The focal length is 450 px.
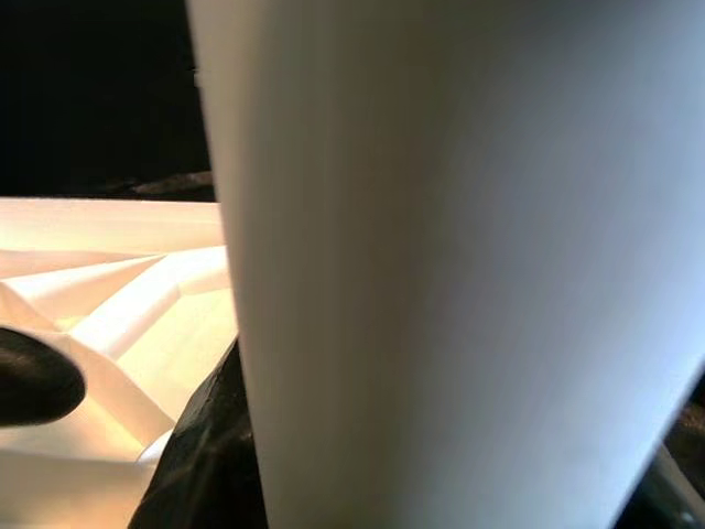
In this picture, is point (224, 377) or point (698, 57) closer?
point (698, 57)

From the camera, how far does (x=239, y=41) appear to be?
46 millimetres

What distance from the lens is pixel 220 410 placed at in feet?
0.212

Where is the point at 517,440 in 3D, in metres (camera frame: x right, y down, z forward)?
(0.022, 0.024, 0.059)

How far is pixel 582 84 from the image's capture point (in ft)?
0.147

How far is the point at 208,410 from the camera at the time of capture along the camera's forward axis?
0.212 feet

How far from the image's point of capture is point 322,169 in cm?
4.8

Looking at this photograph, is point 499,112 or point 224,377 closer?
point 499,112

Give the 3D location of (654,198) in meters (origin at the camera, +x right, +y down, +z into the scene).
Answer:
(0.034, -0.007, 0.049)

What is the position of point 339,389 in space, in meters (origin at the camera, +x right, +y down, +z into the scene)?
(-0.002, 0.017, 0.058)

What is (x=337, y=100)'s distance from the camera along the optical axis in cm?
4.7

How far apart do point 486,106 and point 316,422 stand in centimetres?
4.5

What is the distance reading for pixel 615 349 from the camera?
0.055 metres

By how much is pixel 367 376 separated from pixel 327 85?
3.5 centimetres

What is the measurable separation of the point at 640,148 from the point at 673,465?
46 millimetres

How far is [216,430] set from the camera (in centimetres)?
6.3

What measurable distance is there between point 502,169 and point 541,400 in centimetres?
3.0

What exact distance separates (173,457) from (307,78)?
5.2 centimetres

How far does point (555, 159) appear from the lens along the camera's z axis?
1.86 inches

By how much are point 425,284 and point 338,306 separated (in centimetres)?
1.1
